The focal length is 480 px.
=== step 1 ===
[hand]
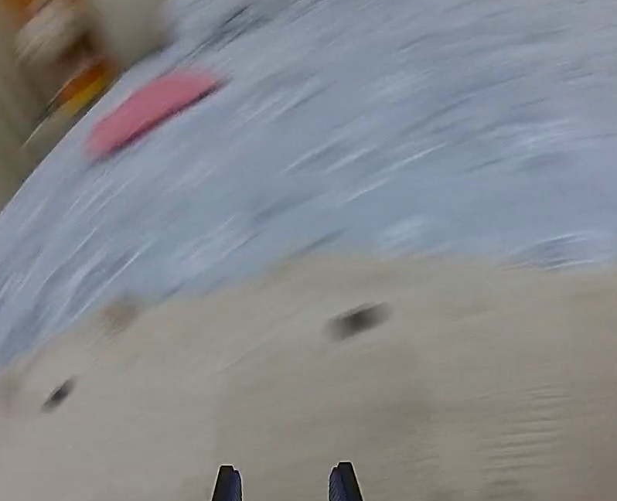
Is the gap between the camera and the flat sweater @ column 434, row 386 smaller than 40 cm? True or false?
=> True
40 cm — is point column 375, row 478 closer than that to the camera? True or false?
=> True
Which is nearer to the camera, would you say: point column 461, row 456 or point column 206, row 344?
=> Point column 461, row 456
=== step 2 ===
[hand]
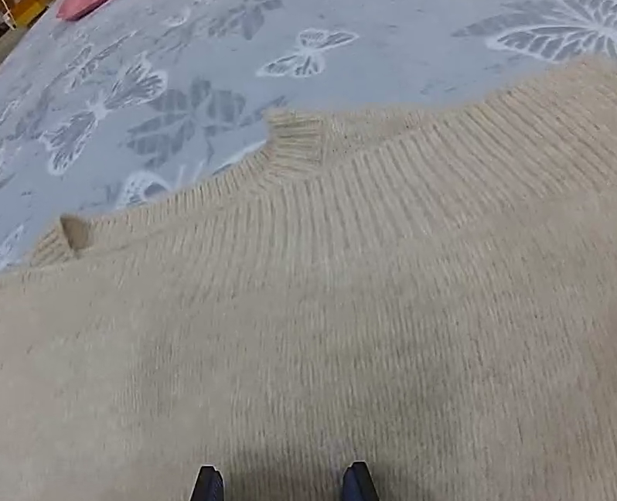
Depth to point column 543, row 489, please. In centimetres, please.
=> About 10 cm
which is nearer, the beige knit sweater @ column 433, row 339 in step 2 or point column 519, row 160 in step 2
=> The beige knit sweater @ column 433, row 339 in step 2
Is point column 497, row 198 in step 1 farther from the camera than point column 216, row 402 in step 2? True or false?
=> True
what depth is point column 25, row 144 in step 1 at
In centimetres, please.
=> About 169 cm
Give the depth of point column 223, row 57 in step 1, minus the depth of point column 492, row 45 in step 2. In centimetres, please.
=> 76 cm
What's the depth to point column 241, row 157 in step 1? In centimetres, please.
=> About 52 cm
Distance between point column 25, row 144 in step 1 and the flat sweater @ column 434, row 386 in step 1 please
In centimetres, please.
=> About 197 cm
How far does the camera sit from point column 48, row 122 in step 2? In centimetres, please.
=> About 47 cm
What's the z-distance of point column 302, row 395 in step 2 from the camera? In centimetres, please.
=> About 14 cm
